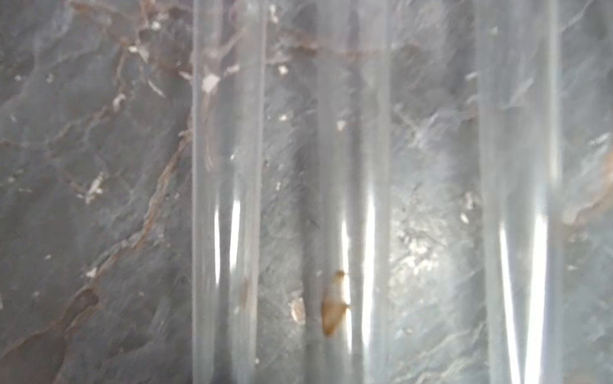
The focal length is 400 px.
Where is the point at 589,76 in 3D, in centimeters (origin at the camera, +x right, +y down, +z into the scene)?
(6.5, -2.5, 11.2)

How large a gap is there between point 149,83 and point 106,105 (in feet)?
0.03

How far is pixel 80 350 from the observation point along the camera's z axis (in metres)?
0.08

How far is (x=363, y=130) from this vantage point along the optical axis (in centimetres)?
9.7

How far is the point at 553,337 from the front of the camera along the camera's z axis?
0.12m

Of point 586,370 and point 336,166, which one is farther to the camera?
point 586,370

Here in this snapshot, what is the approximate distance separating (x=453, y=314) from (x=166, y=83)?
8.7cm

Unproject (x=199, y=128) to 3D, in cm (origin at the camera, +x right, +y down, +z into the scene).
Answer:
(-2.4, -1.3, 8.6)

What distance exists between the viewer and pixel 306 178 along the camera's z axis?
3.69 inches

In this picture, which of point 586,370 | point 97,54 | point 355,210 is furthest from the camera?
point 586,370

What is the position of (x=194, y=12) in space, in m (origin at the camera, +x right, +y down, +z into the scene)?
(-0.024, -0.036, 0.083)

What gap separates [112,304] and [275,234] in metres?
0.04

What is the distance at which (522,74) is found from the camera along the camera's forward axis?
0.351ft

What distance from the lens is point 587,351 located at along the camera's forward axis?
12.0 centimetres

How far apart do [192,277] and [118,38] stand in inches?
2.03

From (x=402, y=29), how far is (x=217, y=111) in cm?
4.5

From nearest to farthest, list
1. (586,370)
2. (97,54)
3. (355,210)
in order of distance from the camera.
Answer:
1. (97,54)
2. (355,210)
3. (586,370)

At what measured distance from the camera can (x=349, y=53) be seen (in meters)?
0.09

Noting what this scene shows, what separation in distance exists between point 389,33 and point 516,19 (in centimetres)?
3.0

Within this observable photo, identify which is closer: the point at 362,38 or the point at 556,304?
the point at 362,38

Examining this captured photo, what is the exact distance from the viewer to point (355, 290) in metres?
0.10

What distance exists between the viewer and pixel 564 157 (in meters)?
0.11
